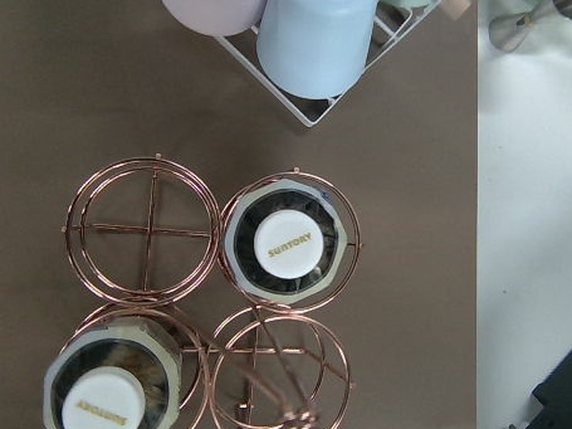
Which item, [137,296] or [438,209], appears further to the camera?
[438,209]

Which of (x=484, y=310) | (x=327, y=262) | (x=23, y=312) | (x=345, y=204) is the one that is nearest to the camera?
(x=327, y=262)

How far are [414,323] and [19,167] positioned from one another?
0.334 m

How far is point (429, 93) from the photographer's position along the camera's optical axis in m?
0.499

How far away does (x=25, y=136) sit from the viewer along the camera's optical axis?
0.444 metres

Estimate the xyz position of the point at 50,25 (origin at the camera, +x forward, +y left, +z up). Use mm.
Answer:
(448, 177, 142)

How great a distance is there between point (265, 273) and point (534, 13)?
0.409 m

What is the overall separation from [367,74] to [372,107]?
28mm

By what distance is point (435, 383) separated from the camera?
1.624 ft

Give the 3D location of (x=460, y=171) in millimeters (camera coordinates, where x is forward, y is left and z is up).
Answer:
(503, -153, 37)

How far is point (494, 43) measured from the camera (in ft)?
2.021

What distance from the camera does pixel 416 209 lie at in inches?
19.52

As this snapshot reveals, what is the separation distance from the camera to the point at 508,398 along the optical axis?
61.2 cm

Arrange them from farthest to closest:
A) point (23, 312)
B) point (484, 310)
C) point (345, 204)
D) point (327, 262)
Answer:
point (484, 310)
point (345, 204)
point (23, 312)
point (327, 262)

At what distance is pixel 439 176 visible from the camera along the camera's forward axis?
500 mm

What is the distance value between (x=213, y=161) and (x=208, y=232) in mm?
56

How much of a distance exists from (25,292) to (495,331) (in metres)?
0.452

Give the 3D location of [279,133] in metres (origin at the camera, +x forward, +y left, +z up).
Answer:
(0.477, 0.005, 0.066)

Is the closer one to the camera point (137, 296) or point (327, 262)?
point (327, 262)

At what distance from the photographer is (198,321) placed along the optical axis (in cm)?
46.4

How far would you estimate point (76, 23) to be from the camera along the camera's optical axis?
0.451 metres

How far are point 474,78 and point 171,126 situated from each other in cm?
26.5

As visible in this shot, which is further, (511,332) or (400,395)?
(511,332)
